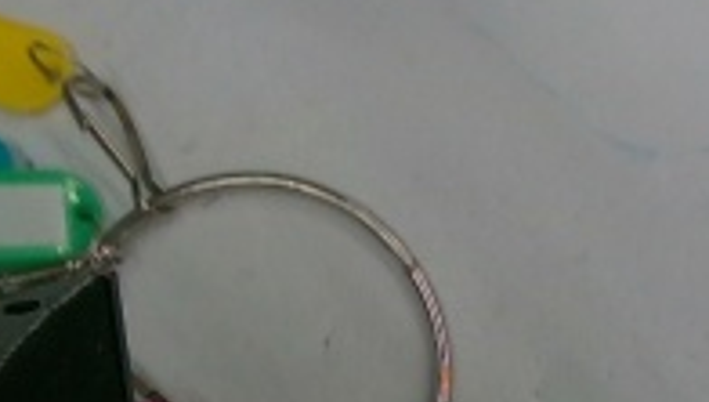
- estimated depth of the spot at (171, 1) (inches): 7.9
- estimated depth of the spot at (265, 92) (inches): 7.5
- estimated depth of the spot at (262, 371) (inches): 6.7
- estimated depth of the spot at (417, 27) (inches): 7.6
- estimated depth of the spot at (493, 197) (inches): 7.0
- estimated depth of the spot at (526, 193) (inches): 7.0
